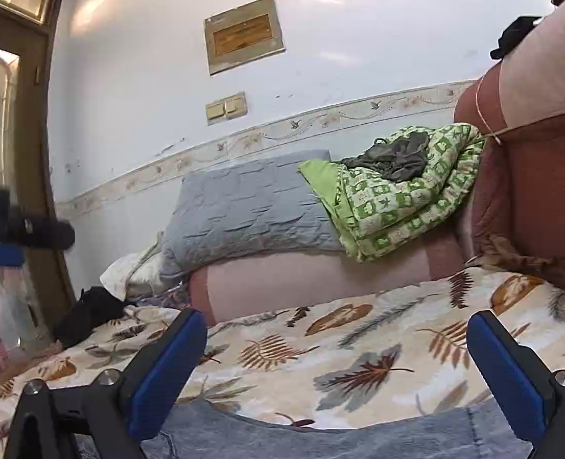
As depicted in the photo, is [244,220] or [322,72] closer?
[244,220]

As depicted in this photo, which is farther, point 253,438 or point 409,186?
point 409,186

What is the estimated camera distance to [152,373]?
7.9 centimetres

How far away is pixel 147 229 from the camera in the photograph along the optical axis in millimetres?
1302

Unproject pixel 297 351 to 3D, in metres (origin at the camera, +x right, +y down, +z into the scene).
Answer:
(0.023, 0.235, 0.575)

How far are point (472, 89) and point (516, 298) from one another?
682mm

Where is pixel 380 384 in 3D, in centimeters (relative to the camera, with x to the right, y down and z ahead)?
(13.1, 22.2, 39.1)

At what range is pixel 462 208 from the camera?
75.9 centimetres

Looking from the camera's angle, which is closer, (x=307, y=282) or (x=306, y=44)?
(x=307, y=282)

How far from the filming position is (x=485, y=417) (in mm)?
223

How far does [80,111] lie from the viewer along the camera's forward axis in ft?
4.401

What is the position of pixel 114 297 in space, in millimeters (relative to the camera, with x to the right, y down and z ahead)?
(-619, 246, 1006)

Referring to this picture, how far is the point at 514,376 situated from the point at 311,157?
99.4 centimetres

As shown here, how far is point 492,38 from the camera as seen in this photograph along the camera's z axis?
897mm

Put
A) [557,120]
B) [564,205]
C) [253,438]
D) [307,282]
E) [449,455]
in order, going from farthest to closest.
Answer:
[307,282]
[564,205]
[557,120]
[253,438]
[449,455]

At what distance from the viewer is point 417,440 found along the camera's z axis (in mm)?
238

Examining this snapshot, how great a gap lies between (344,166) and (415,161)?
21.3cm

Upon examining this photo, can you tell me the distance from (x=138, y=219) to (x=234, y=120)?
611mm

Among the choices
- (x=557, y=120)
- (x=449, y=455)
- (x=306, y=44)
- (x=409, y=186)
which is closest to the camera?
(x=449, y=455)

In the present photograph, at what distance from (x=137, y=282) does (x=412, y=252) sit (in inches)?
34.46

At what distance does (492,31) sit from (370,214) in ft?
3.412

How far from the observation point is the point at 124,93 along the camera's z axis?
1.268 metres

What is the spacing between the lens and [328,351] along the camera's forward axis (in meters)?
0.535
